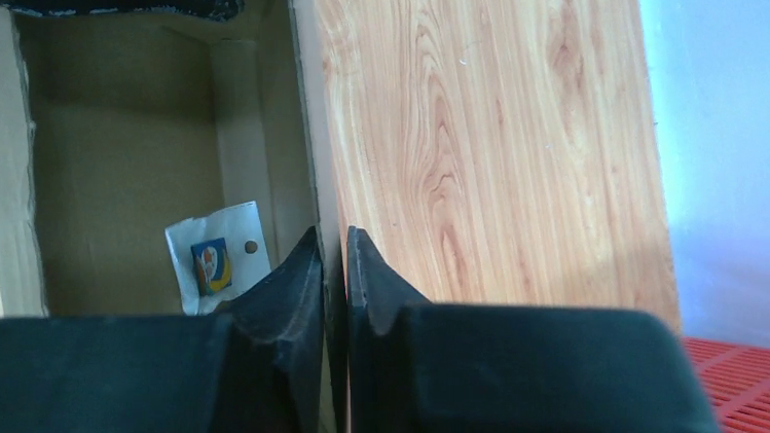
Sweeping left in the camera image, does the gripper travel toward or away from the small white printed label at 216,265?

toward

Which way should the camera pan to push the box at 119,148 further from the centre of the view, left or right?

right

